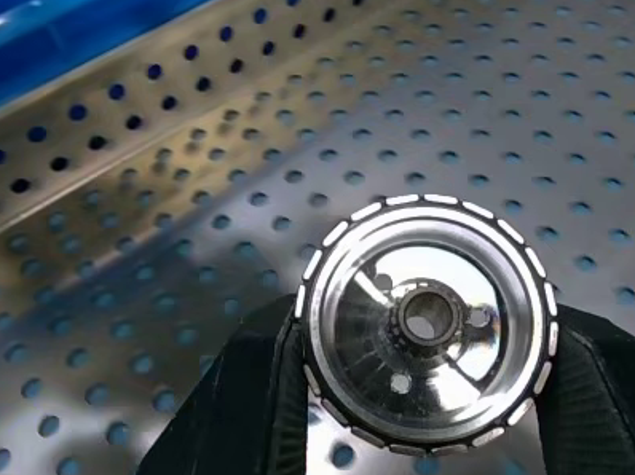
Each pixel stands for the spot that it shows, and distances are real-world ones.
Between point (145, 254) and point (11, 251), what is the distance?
0.048m

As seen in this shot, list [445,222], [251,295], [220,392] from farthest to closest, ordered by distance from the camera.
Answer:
[251,295] → [445,222] → [220,392]

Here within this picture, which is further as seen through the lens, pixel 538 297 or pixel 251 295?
pixel 251 295

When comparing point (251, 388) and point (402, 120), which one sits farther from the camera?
point (402, 120)

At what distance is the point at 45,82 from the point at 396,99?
121 mm

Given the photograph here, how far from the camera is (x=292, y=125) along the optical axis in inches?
9.30

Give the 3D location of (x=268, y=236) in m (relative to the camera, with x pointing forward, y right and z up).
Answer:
(0.208, -0.016, 0.000)

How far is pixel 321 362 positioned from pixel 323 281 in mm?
12

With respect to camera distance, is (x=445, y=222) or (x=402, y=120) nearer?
(x=445, y=222)

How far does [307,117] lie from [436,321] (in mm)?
158

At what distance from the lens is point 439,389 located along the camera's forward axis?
0.287 feet

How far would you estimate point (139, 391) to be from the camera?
18.2 centimetres

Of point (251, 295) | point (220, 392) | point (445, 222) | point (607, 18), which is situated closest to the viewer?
point (220, 392)

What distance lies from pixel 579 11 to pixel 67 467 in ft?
0.801

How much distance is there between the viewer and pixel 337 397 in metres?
0.088

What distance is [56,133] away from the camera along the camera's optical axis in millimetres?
216

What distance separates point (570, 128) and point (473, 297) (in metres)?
0.147

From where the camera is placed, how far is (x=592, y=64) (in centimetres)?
23.1

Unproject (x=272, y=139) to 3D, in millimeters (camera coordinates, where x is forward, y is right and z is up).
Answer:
(234, -17, 36)

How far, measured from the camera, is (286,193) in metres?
0.218

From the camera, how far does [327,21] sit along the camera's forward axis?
257 millimetres

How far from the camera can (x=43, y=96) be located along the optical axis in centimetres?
20.7

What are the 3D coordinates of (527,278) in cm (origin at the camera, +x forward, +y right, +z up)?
(8.9, 3.0, -0.6)
